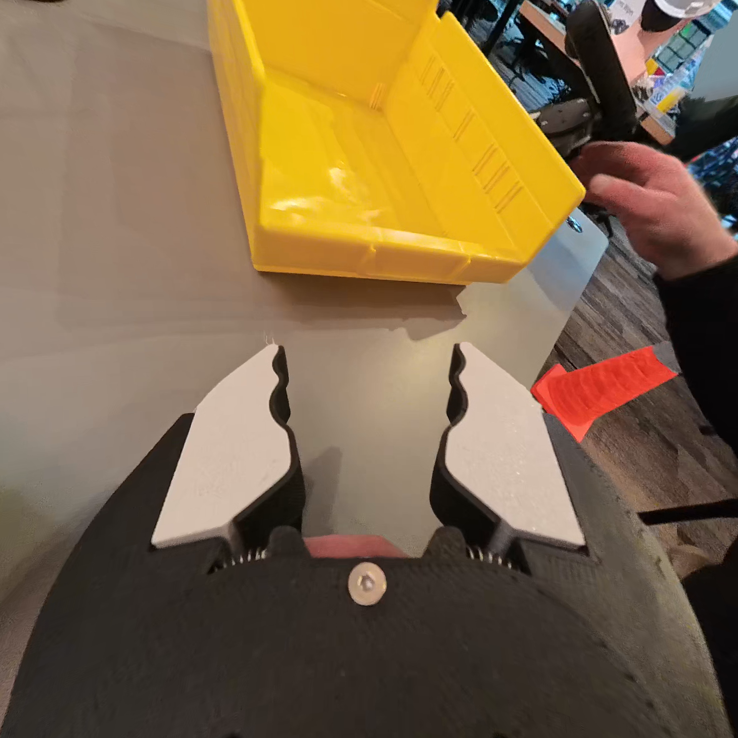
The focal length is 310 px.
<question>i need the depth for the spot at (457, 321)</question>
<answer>25.4 centimeters</answer>
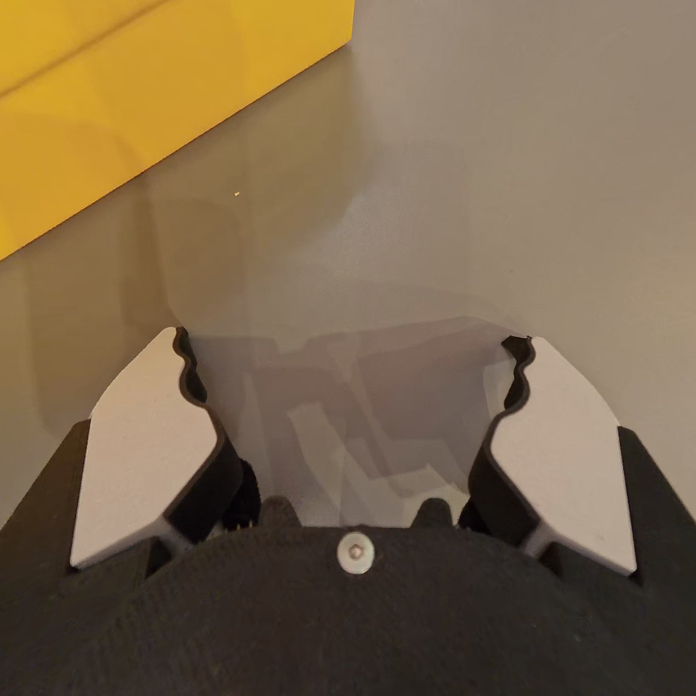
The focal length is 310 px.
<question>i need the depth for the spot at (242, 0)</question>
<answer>10.1 centimeters</answer>
